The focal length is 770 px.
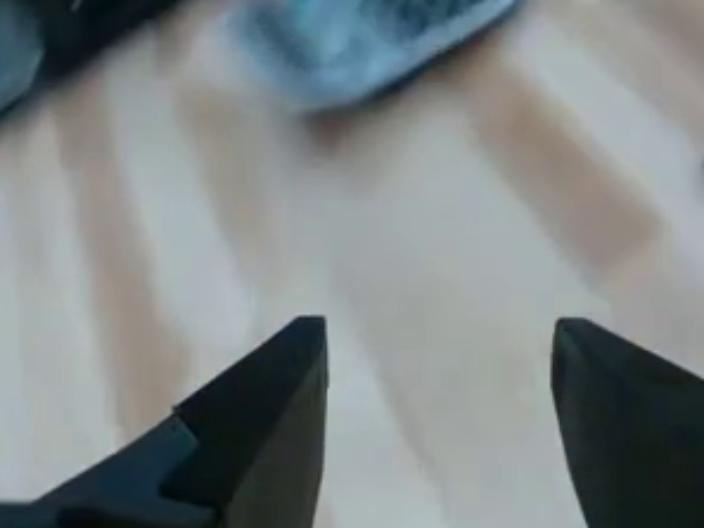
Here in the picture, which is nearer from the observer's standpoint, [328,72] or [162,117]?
[328,72]

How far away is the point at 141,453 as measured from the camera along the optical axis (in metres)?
0.068

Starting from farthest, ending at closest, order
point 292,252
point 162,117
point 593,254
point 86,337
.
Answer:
1. point 162,117
2. point 86,337
3. point 292,252
4. point 593,254

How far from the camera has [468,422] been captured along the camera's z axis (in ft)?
0.991

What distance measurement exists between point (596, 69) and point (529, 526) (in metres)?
0.214

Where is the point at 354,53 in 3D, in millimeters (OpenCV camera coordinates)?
(1, -114, 409)

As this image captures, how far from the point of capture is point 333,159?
0.408m

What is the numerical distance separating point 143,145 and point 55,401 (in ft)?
0.557

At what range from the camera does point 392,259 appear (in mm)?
357

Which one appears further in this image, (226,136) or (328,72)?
(226,136)

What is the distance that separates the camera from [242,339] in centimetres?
37.0

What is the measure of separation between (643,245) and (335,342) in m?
0.138

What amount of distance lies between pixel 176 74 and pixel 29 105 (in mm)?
134

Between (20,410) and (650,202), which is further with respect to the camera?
(20,410)

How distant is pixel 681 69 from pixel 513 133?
3.20 inches

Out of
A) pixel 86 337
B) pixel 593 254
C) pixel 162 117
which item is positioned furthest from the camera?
pixel 162 117

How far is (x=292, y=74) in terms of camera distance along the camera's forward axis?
399 mm

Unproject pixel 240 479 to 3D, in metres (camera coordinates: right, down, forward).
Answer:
(-0.009, 0.017, 0.063)

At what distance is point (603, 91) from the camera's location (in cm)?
35.5

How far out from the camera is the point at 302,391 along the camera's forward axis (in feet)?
0.270

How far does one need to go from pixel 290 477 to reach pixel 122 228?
0.394 metres

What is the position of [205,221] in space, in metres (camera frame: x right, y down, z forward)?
(-0.081, -0.024, 0.425)

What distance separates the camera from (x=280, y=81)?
0.395 m
